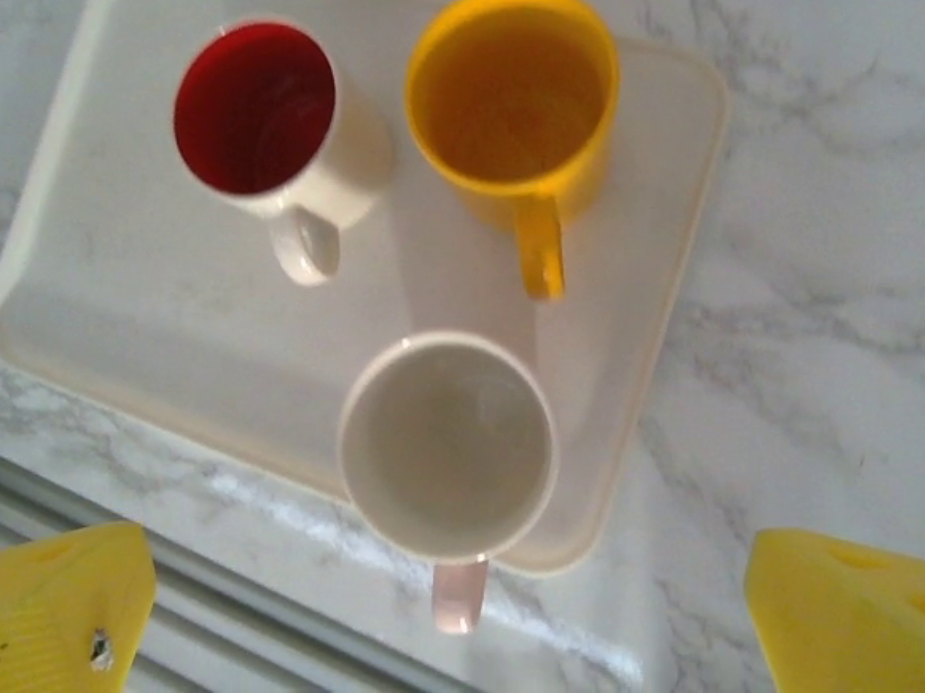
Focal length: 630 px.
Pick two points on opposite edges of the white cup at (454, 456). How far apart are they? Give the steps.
True size ≈ 8.0 cm
Endpoints: (384, 353), (513, 542)
Size in the image = √((513 - 384)² + (542 - 353)²) = 229 px
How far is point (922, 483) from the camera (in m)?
0.280
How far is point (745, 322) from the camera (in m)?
0.301
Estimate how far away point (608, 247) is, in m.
0.314
